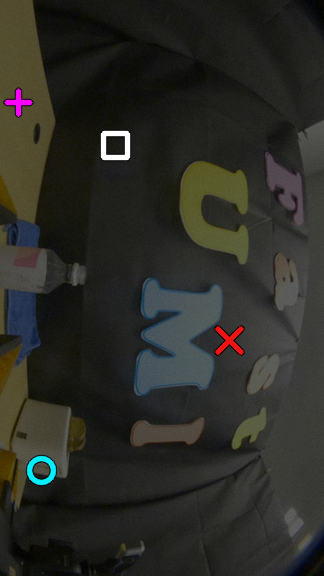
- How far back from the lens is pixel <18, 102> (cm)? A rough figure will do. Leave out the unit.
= 28
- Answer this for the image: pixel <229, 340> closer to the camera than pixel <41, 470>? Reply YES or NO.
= NO
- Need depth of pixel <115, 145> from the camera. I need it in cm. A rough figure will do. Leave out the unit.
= 62
